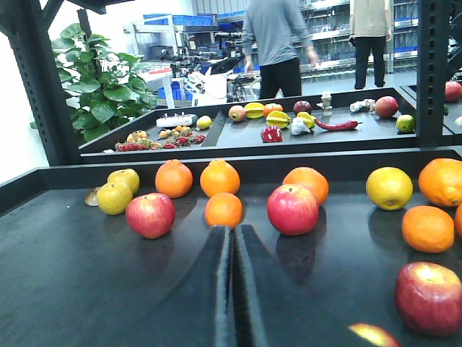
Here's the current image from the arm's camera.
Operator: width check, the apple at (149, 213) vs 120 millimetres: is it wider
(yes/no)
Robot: no
